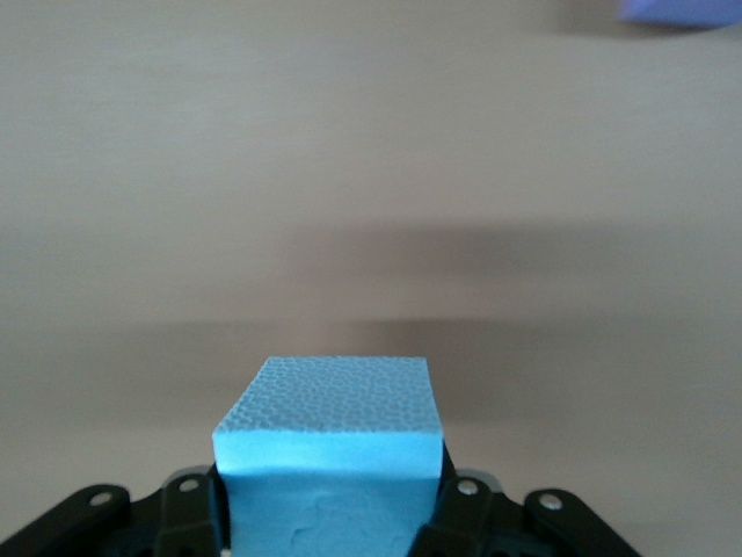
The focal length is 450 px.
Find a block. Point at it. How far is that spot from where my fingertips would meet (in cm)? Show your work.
Where the fingertips would meet: pixel (344, 443), depth ≈ 16.4 cm
Block: pixel (328, 447), depth ≈ 12.1 cm
Forward = object depth − fingertip depth = 12.1 − 16.4 = -4.3 cm
Right of the fingertips ≈ -0.1 cm
Down from the fingertips ≈ -1.5 cm
Total distance = √(forward² + right² + down²) = √((-4.3)² + (-0.1)² + (-1.5)²) = 4.6 cm
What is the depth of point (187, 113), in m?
0.243
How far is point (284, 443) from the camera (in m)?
0.120
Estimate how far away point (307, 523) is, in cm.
12.4
